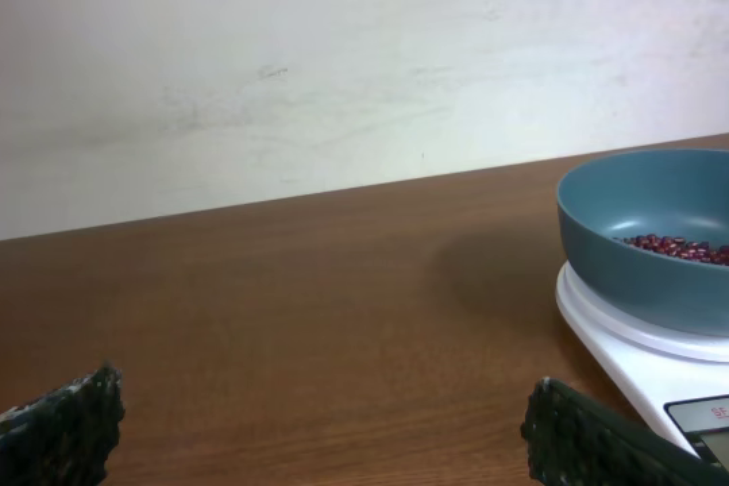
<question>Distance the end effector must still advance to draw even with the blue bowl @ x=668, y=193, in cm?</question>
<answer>about 26.2 centimeters</answer>
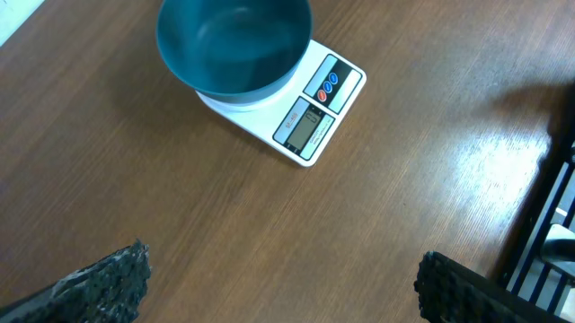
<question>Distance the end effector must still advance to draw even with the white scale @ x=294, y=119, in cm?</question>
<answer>about 28.8 centimeters</answer>
